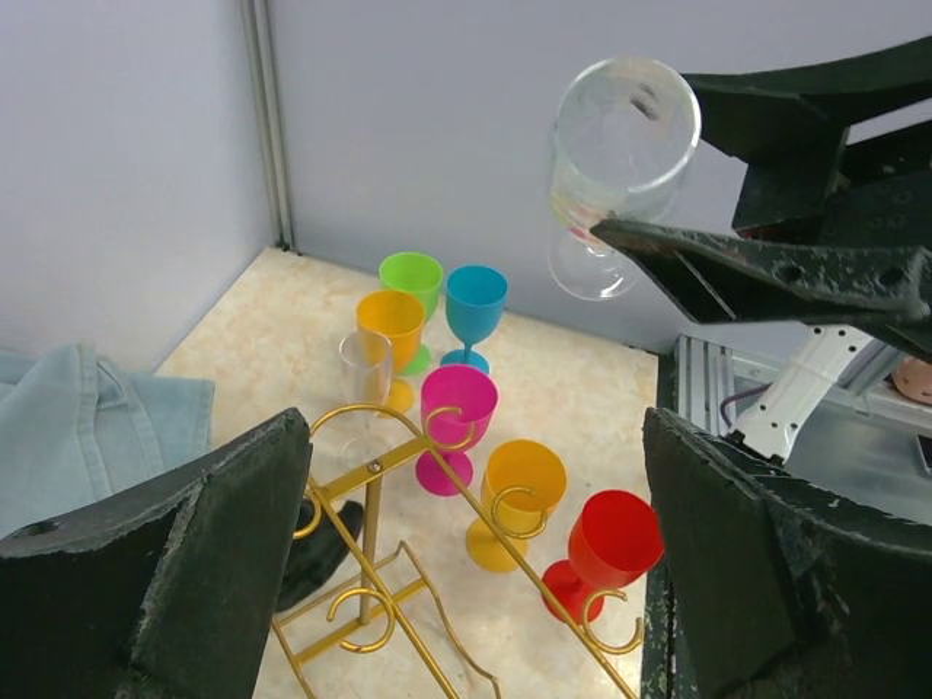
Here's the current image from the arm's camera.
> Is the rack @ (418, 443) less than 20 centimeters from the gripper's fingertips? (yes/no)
no
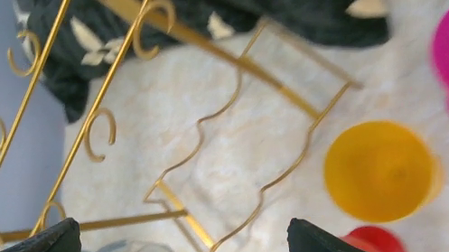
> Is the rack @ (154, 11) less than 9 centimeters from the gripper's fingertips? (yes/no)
no
